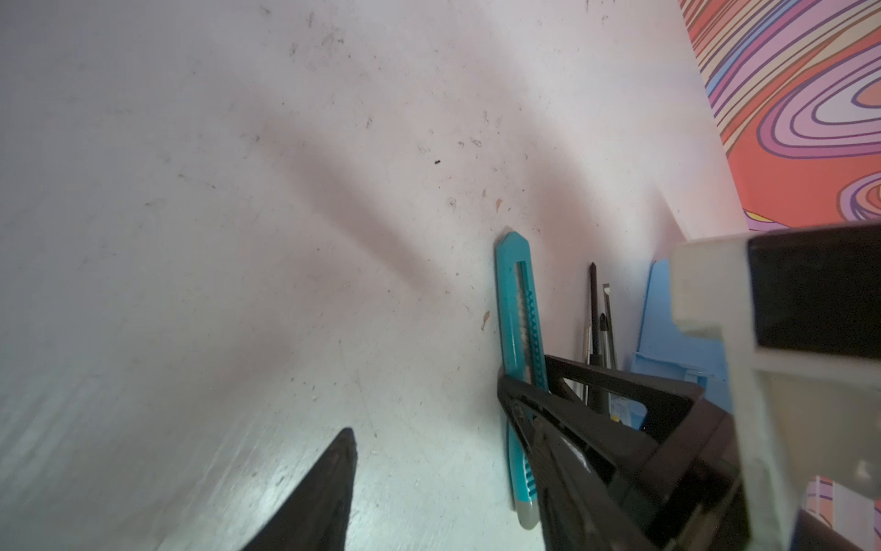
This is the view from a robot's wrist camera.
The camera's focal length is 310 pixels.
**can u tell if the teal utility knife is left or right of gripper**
Right.

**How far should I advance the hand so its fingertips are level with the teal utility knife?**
0.094 metres.

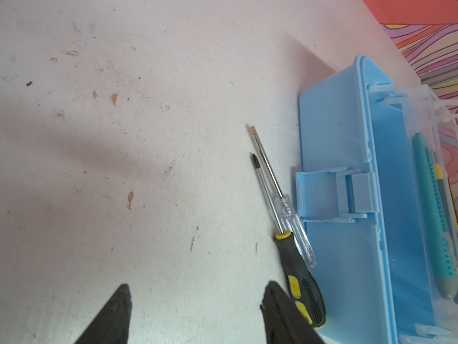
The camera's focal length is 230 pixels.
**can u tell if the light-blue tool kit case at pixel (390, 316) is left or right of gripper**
Right.

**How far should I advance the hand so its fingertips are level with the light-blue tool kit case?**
0.051 metres.

